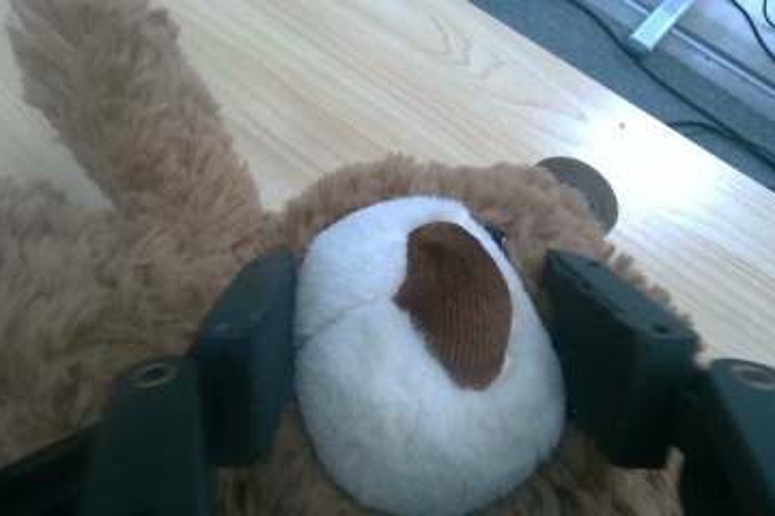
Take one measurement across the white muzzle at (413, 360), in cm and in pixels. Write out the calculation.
Actual size ≈ 4.9 cm
Edge pixels: (301, 403), (536, 315)
Apparent size = √((536 - 301)² + (403 - 315)²) = 251 px
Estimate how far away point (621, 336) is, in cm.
7.3
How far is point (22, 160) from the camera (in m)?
0.205
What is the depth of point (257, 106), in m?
0.235
